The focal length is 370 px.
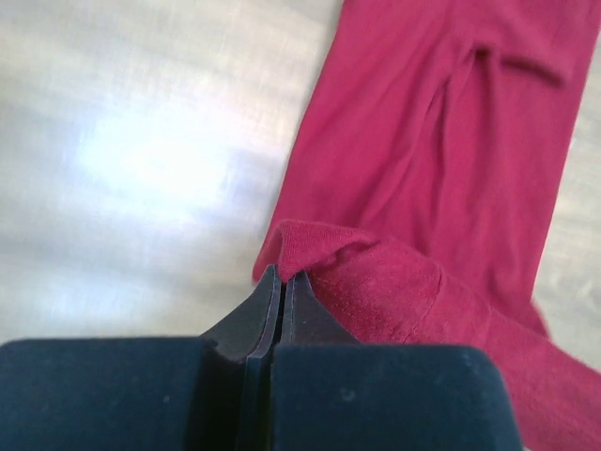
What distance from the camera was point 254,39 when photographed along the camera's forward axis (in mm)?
260

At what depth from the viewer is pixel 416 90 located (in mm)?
275

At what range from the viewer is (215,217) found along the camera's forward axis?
0.256 m

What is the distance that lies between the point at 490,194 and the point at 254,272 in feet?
0.646

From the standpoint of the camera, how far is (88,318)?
0.240 meters

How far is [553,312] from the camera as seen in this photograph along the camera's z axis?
0.312m

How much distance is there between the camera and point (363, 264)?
150 millimetres

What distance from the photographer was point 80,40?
238mm

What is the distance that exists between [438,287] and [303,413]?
13.6cm

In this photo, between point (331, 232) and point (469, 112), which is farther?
point (469, 112)

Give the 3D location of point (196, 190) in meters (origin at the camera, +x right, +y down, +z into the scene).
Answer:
(-0.073, -0.027, 0.253)

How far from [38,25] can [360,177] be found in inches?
9.20

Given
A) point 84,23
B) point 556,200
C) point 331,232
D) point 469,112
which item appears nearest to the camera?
point 331,232

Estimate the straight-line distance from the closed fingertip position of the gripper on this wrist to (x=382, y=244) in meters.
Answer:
0.042

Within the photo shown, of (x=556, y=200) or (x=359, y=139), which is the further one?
(x=556, y=200)

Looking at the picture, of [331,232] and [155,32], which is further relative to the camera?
[155,32]

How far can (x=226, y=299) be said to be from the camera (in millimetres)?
258

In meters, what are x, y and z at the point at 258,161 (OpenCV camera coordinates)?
(-0.031, -0.049, 0.261)

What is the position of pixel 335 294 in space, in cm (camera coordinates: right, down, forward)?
(1.3, 2.6, 14.8)

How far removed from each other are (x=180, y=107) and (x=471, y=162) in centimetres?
22.2

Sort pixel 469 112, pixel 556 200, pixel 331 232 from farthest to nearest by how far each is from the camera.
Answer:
pixel 556 200, pixel 469 112, pixel 331 232

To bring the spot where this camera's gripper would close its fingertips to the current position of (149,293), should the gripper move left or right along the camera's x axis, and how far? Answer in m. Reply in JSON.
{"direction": "left", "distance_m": 0.097}

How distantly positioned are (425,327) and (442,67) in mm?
214

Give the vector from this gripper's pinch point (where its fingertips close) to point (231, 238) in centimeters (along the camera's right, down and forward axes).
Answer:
(-4.4, -1.3, 10.9)

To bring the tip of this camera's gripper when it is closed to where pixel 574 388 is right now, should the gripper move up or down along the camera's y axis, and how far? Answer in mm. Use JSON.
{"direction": "down", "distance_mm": 47}

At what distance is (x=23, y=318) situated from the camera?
23.2 centimetres

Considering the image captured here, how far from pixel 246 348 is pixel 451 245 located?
0.820 ft
